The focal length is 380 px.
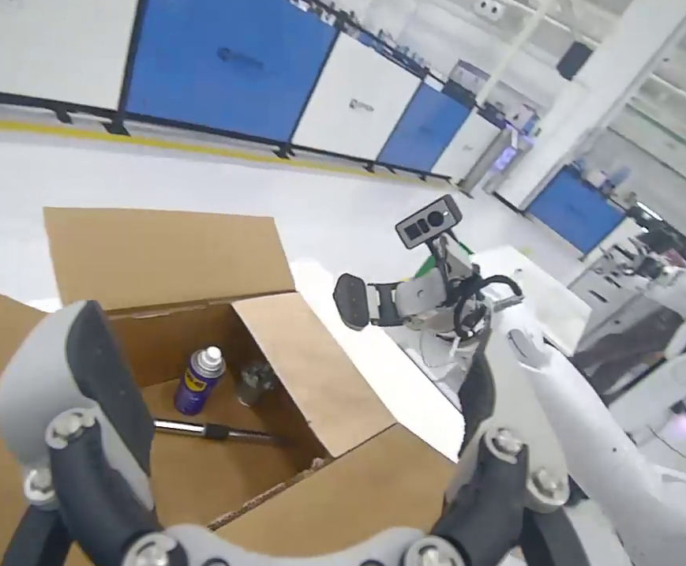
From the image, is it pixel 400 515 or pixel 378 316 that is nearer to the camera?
pixel 400 515

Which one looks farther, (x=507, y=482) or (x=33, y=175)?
(x=33, y=175)

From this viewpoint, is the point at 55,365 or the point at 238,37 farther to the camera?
the point at 238,37

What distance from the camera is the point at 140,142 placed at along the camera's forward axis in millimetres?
2371

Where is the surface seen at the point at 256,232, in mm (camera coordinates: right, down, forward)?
(-123, -74, 541)

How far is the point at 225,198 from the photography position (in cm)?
241.0

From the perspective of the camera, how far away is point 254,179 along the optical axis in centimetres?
285.5

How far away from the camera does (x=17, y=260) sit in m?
1.243

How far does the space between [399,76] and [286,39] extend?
150.8 centimetres

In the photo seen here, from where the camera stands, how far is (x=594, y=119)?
5356 mm

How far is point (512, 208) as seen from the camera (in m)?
6.464

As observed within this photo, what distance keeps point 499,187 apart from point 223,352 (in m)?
6.543

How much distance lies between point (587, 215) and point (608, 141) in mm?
1119

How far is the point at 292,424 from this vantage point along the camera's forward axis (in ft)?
1.707

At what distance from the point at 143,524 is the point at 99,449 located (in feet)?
0.055

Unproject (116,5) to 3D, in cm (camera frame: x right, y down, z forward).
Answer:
(-118.1, -147.0, 187.5)

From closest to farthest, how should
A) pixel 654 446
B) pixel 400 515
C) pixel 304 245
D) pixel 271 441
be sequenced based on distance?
pixel 400 515, pixel 271 441, pixel 304 245, pixel 654 446

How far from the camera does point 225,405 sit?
1.723 feet

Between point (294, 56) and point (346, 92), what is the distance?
29.32 inches

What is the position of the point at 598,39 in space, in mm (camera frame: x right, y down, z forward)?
(3354, -3201, 5310)

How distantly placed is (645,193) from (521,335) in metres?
6.887

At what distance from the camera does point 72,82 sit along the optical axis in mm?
1940

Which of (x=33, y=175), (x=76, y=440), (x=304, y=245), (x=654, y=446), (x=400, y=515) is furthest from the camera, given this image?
(x=654, y=446)
